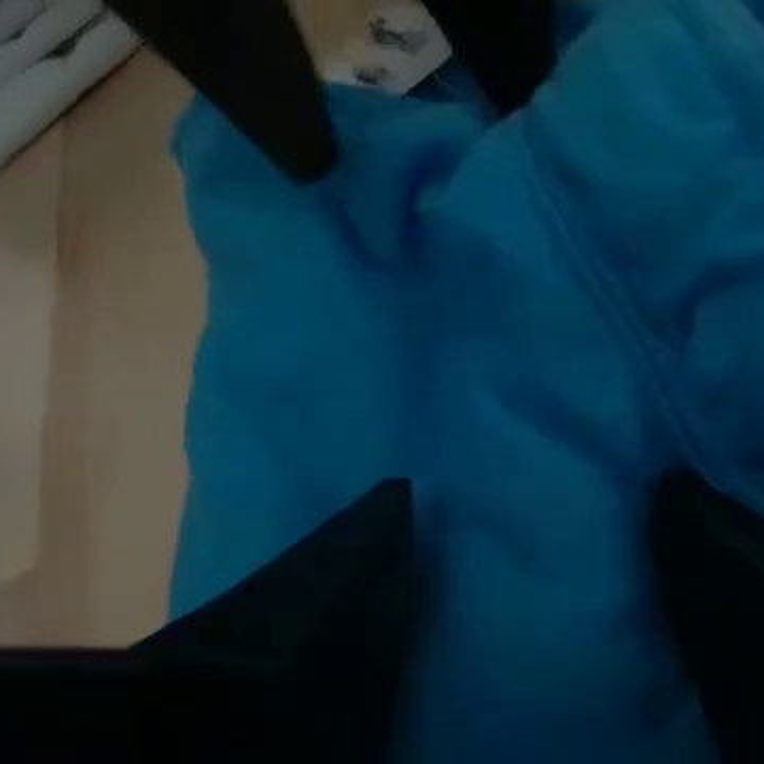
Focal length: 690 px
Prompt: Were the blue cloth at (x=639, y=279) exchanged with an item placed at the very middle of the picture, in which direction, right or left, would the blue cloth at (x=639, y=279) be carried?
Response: Left.

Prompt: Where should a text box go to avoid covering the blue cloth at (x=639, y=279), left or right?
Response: Left.

